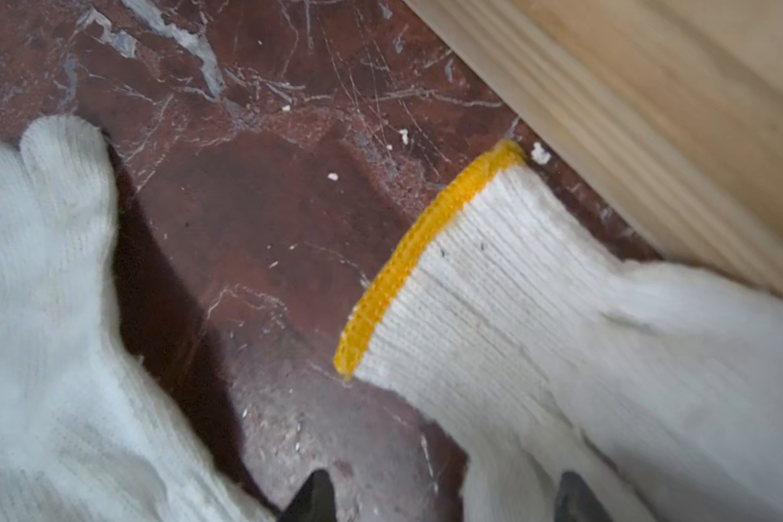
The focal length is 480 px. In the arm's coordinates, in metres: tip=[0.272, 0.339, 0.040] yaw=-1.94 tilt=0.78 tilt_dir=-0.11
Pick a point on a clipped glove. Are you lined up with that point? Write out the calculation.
Clipped glove: at (77, 521)
Going straight down, the gripper lands at: (465, 469)
Offset right in the image ~ -0.110 m
Offset up in the image ~ -0.018 m
Image right, in the arm's axes = (cos(yaw), sin(yaw)) = (cos(-1.94), sin(-1.94)) = (-0.361, -0.933)
Image up, in the arm's axes = (-sin(yaw), cos(yaw)) = (0.933, -0.361)
Move = offset right * image right + offset up * image up = -0.110 * (-0.361, -0.933) + (-0.018) * (0.933, -0.361) = (0.023, 0.109) m
Goal = tip + move = (0.272, 0.339) + (0.023, 0.109) = (0.295, 0.448) m
Distance to move = sqrt(0.023**2 + 0.109**2) = 0.111 m
Lined up (within 0.02 m)? 0.111 >= 0.02, so no
